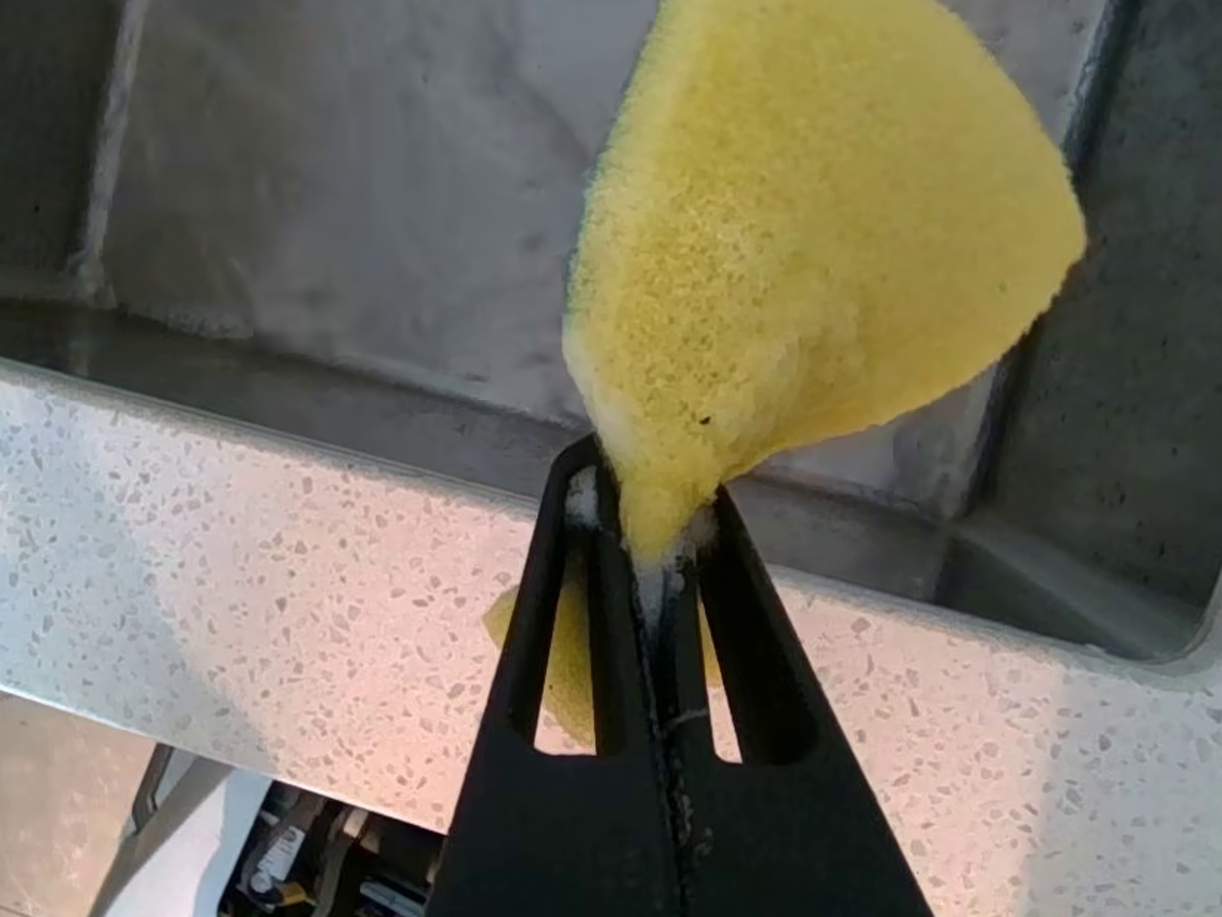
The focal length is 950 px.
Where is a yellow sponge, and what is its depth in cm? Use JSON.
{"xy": [830, 245], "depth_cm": 9.7}
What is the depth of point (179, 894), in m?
1.03
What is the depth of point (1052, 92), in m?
0.45
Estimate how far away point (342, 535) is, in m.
0.28
